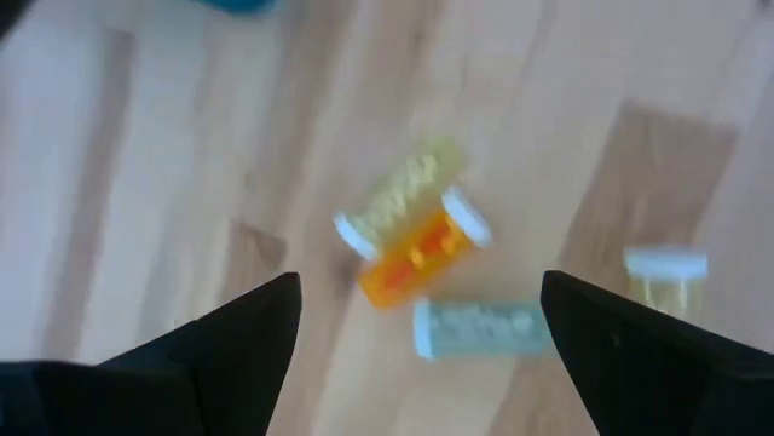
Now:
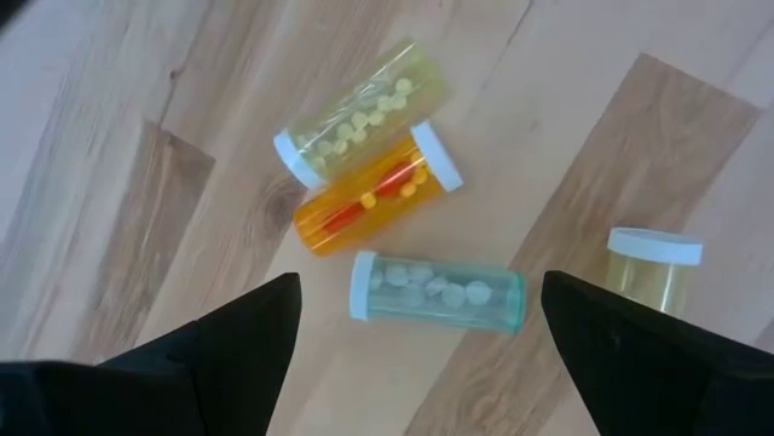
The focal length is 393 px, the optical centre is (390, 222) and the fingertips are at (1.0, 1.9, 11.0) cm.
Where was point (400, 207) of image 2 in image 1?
[443, 260]
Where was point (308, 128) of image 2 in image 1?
[360, 209]
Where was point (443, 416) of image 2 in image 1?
[513, 430]
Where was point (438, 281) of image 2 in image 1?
[486, 317]
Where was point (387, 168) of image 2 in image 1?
[427, 230]
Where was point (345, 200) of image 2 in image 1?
[397, 260]
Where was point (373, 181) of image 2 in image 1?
[417, 242]
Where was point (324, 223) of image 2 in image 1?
[383, 281]
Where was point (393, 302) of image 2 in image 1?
[452, 339]
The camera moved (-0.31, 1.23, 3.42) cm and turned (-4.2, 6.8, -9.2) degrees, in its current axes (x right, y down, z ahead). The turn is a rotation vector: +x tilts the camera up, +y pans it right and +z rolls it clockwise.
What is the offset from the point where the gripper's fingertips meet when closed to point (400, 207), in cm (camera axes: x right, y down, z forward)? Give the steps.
In image 1: (443, 260)
Lens distortion: small
Without the rotation = (443, 260) rotated by (4.2, -6.8, 9.2) degrees = (392, 235)
Parallax in y = 235 − 207 = 28 px
Pixels from centre = 235 − 222 = 13 px
Depth = (focal length × move down − pixels from centre × move ahead) ÷ parallax = (393 × 1.23 − 13 × 3.42) ÷ 28 = (483.39 − 44.46) ÷ 28 = 438.93 ÷ 28 = 15.7 cm
Right of the camera = (x − centre x) × depth ÷ focal length = (400 − 390) × 15.7 ÷ 393 = 0.4 cm
Down from the camera = (y − centre y) × depth ÷ focal length = (207 − 222) × 15.7 ÷ 393 = -0.6 cm
From the fingertips = (right, down, depth) − fingertips = (0.4, -0.6, 15.7) − (1.0, 1.9, 11.0) = (-0.6, -2.5, 4.7) cm
Is that point where the fingertips would close? no
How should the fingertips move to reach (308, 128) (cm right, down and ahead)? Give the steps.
In image 1: (360, 209)
Lens distortion: small
Without the rotation = (360, 209) rotated by (4.2, -6.8, 9.2) degrees = (317, 171)
Parallax in y = 171 − 128 = 43 px
Pixels from centre = 171 − 222 = -51 px
Depth = (focal length × move down − pixels from centre × move ahead) ÷ parallax = (393 × 1.23 − (-51) × 3.42) ÷ 43 = (483.39 − (-174.42)) ÷ 43 = 657.81 ÷ 43 = 15.3 cm
Right of the camera = (x − centre x) × depth ÷ focal length = (308 − 390) × 15.3 ÷ 393 = -3.2 cm
Down from the camera = (y − centre y) × depth ÷ focal length = (128 − 222) × 15.3 ÷ 393 = -3.7 cm
From the fingertips = (right, down, depth) − fingertips = (-3.2, -3.7, 15.3) − (1.0, 1.9, 11.0) = (-4.2, -5.6, 4.3) cm
Is that point where the fingertips would close? no
